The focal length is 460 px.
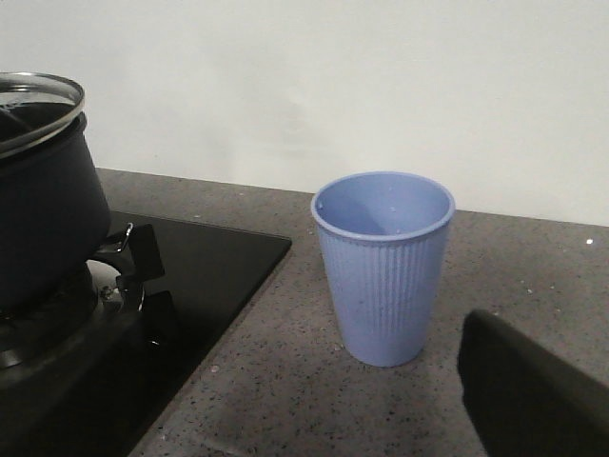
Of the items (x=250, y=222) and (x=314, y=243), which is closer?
(x=314, y=243)

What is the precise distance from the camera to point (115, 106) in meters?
0.576

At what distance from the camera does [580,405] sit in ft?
0.240

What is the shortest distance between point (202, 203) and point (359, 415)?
0.324 metres

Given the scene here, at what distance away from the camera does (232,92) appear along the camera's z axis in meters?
0.503

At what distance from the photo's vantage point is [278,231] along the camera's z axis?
45.9 cm

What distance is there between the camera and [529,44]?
37.7cm

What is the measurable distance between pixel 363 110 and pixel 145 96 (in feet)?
0.874

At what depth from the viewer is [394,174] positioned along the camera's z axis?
1.004ft

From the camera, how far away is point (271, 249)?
0.421 metres

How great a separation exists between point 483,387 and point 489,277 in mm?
291

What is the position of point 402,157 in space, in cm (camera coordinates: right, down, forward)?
(9.4, -6.1, 46.7)

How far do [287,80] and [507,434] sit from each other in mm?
425

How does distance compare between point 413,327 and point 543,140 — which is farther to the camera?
point 543,140

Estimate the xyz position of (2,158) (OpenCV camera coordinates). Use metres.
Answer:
(-0.158, -0.031, 0.242)

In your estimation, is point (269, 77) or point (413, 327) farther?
point (269, 77)

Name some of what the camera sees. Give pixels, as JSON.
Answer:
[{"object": "metal-rimmed glass lid", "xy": [38, 100]}]

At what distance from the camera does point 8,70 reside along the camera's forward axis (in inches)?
24.30
